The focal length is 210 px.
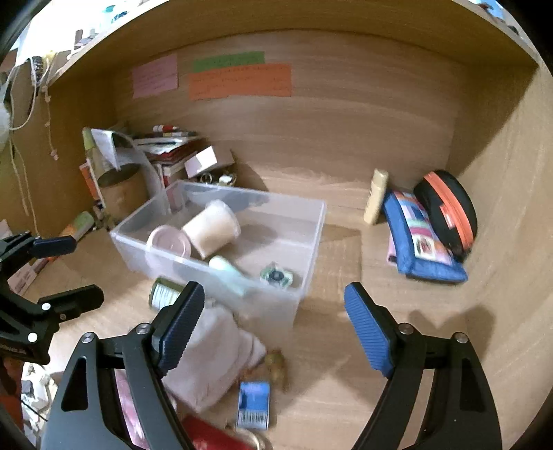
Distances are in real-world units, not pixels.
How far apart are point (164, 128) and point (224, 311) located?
414 millimetres

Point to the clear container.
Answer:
(311, 243)

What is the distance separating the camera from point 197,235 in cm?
26.7

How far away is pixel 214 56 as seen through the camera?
29.6 cm

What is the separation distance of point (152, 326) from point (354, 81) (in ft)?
1.316

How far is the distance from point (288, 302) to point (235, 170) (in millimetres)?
328

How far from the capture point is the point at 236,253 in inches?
12.36

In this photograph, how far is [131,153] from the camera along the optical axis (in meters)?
0.315

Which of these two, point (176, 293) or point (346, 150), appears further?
point (346, 150)

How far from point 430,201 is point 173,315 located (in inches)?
13.30

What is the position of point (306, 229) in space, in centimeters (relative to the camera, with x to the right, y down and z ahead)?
(5.0, -0.1, 32.3)

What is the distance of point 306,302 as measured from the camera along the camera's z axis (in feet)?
0.805

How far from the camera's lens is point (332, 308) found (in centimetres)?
23.7

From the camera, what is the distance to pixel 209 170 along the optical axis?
0.380m

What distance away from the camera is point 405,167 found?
1.102 ft

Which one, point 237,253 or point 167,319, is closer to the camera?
point 167,319

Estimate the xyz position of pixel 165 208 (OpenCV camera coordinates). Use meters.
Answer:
(-0.180, -0.036, 0.323)

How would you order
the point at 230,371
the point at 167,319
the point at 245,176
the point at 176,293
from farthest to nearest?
the point at 245,176
the point at 176,293
the point at 230,371
the point at 167,319
